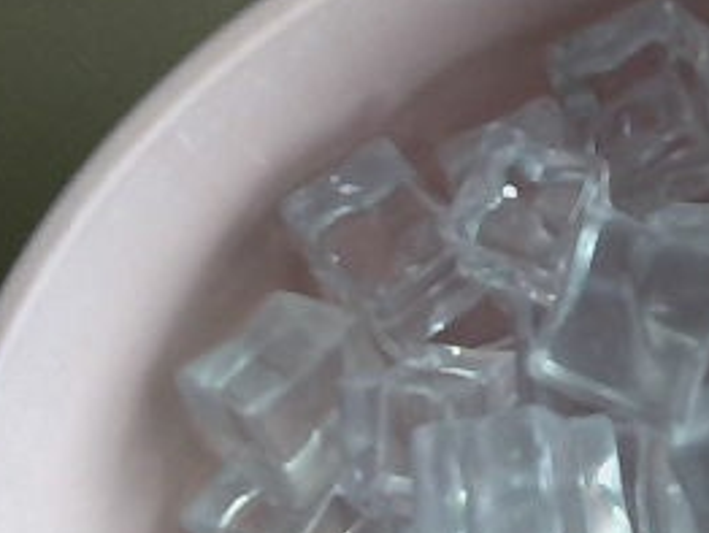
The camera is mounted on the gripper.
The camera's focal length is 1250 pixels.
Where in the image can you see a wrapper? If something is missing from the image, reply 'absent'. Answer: absent
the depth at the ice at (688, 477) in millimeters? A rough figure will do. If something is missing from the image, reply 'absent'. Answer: 170 mm.
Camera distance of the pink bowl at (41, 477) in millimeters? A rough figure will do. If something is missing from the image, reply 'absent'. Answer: 162 mm.
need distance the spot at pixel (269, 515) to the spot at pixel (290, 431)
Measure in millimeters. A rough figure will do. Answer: 17 mm.
